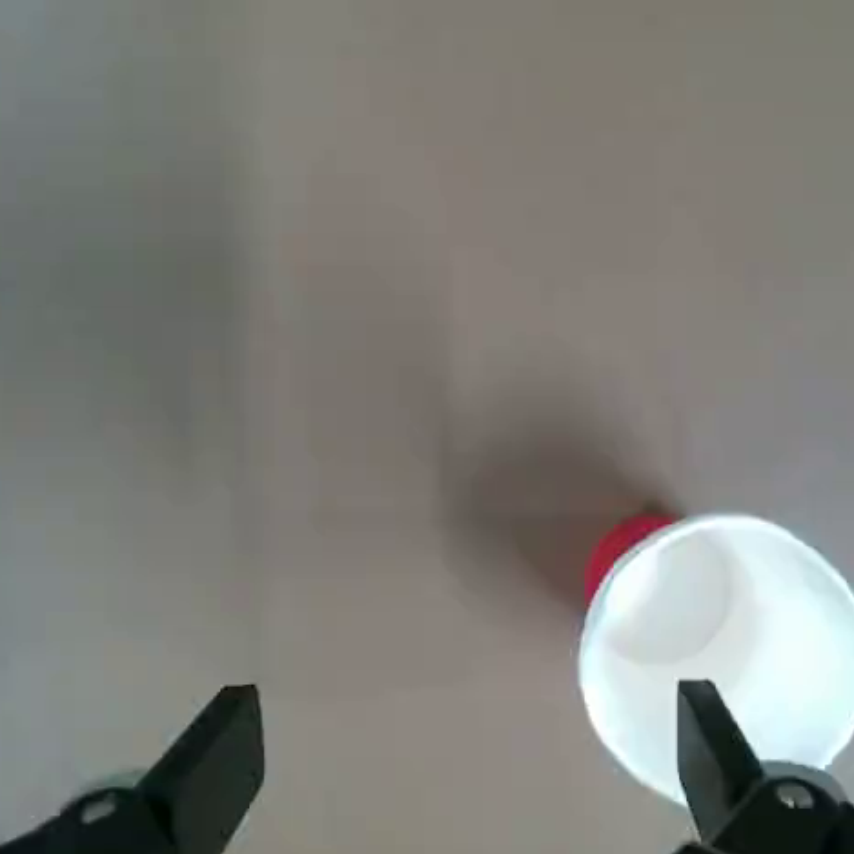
Question: how far forward along the approach axis is the red cup at x=725, y=650 relative to the finger tips
Give it in mm. No need to be exact. Write numbers in words.
Answer: Eighty-seven millimetres.

Question: what sideways move puts the gripper in line with the red cup at x=725, y=650? Give it in mm. No need to be exact. Write numbers in words.
Answer: Right: eighty-two millimetres.

